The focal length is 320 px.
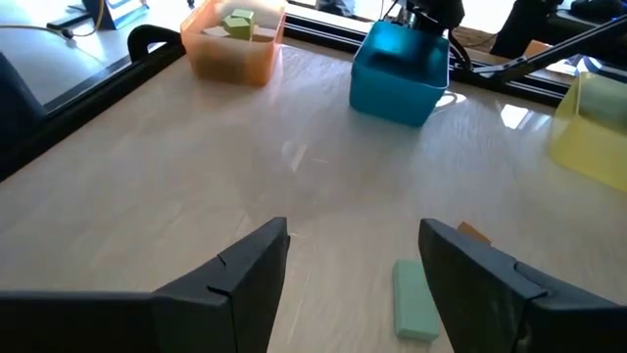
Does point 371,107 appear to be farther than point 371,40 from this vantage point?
No

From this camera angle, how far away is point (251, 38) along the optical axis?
44.3cm

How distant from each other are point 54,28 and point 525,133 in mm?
2980

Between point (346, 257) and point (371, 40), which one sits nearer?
point (346, 257)

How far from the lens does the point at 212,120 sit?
39.3cm

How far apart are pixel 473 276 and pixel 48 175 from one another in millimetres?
378

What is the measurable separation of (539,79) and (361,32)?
1.080 ft

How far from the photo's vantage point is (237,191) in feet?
1.050

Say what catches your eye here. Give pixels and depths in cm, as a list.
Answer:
- green bar [416,301]: 24.9 cm

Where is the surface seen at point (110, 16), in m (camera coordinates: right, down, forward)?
(-1.492, -1.187, 2.273)

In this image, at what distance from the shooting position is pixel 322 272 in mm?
272

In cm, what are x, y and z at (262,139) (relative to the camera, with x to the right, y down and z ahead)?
(-6.5, -4.8, 38.0)

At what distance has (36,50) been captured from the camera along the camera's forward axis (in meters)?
2.035

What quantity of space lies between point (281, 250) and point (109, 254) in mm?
232

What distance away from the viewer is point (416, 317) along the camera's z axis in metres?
0.240

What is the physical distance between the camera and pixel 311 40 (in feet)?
1.894

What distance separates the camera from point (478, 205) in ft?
1.149
